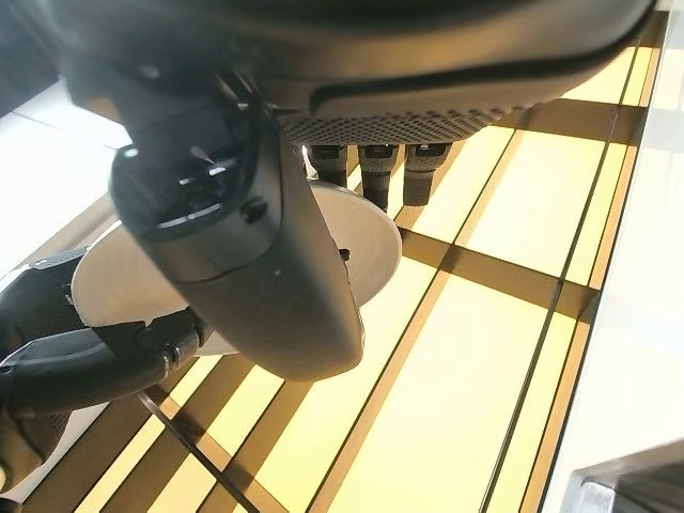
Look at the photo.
1. What distance separates pixel (343, 210) from the camera? Round it. Tell me briefly.
6 inches, roughly.
2. Tell me the distance from the camera to pixel (37, 304). Round it. Tell me briefly.
Depth: 8 inches.
3. Answer this for the image: pixel (159, 310) closer to the camera than pixel (305, 40)?
Nope
4. Depth-wise, which is further back, pixel (162, 283) or pixel (275, 290)? Tell me briefly.
The farther one is pixel (162, 283).
